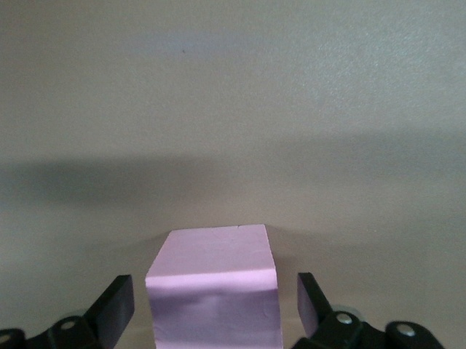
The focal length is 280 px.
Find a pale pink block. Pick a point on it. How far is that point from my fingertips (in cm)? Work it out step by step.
Where the fingertips would meet: at (216, 278), depth ≈ 16.4 cm
Pale pink block: at (212, 265), depth ≈ 13.3 cm
Ahead = object depth - fingertip depth = 13.3 - 16.4 = -3.1 cm
Right of the fingertips ≈ 0.1 cm
Down from the fingertips ≈ -1.7 cm
Straight-line distance = sqrt(ahead^2 + right^2 + down^2) = sqrt((-3.1)^2 + 0.1^2 + (-1.7)^2) = 3.5 cm
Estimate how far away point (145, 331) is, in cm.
19.9
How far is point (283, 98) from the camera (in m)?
0.168
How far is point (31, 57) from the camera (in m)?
0.167
